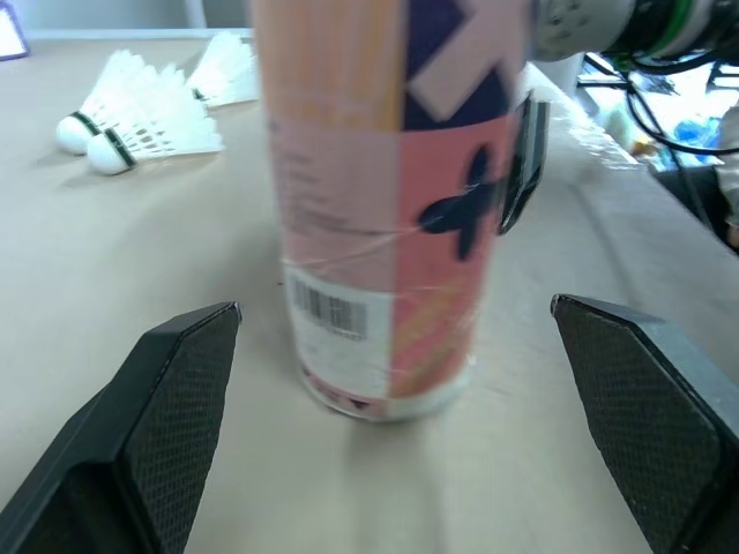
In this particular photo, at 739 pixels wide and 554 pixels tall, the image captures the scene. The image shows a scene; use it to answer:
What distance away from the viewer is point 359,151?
9.0 cm

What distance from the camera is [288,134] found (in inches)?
3.74

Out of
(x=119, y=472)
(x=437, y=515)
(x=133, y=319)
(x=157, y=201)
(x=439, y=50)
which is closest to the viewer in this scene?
(x=119, y=472)

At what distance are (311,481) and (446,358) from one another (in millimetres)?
55

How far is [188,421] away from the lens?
73 mm

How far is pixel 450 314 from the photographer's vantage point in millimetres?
124

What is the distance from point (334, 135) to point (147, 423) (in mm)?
60

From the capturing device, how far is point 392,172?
9.2 centimetres

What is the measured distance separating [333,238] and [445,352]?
0.05 metres

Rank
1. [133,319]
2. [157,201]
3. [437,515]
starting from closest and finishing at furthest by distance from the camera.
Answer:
[437,515] < [133,319] < [157,201]

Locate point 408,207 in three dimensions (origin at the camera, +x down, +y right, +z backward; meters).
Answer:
(-0.015, 0.008, -0.098)

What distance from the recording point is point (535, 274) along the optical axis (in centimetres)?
21.5

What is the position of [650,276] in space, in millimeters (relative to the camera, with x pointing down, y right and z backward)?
(0, 131, -210)

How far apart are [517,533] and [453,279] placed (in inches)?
2.81

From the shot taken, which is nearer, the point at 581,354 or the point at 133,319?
the point at 581,354

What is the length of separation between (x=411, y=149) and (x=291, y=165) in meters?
0.03

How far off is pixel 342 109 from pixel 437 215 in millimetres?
31

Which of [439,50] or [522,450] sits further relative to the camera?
[522,450]

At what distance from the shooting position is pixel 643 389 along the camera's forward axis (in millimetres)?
70

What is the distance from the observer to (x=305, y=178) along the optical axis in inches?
3.88

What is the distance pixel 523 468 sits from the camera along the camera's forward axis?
0.447 ft

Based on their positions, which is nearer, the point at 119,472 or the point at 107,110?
the point at 119,472

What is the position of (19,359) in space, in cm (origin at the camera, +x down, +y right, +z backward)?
(3.4, -14.5, -18.4)
